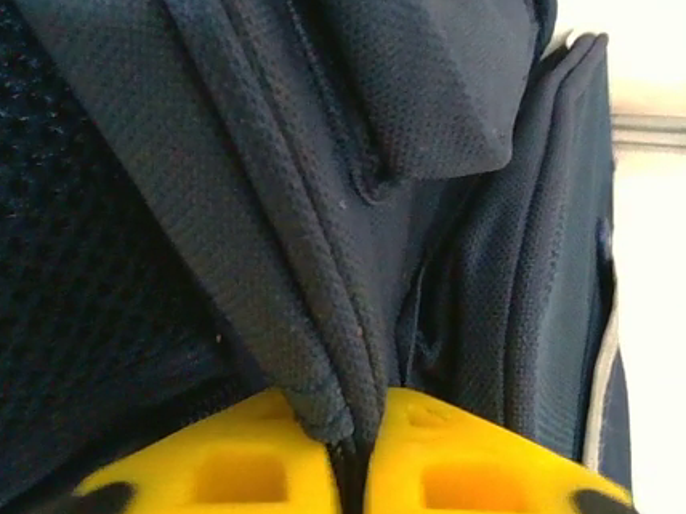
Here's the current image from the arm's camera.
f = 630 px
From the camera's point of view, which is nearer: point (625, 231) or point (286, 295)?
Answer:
Point (286, 295)
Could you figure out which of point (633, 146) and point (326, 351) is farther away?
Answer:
Point (633, 146)
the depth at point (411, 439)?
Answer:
7.4 centimetres
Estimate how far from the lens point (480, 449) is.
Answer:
7.2 centimetres
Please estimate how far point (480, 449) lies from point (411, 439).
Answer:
0.8 centimetres
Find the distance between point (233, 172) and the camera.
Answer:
6.6 centimetres
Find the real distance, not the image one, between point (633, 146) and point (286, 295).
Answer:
79.0 centimetres
